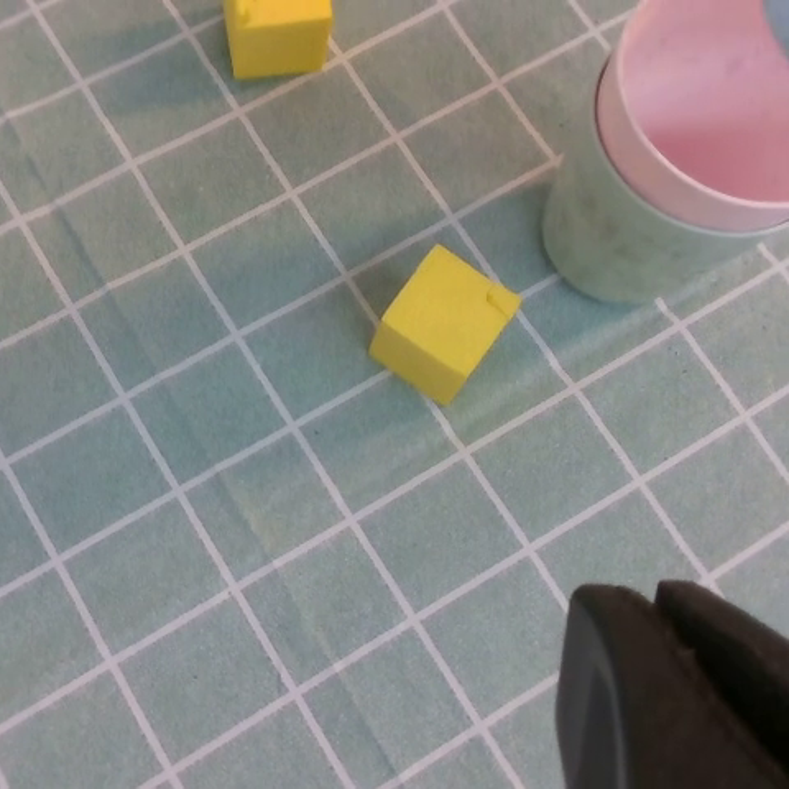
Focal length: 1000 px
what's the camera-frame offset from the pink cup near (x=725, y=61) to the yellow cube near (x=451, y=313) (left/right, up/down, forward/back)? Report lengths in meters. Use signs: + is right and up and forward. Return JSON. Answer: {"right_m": -0.081, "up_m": -0.076, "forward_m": 0.020}
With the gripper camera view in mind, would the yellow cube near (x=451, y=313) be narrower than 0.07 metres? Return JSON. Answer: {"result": true}
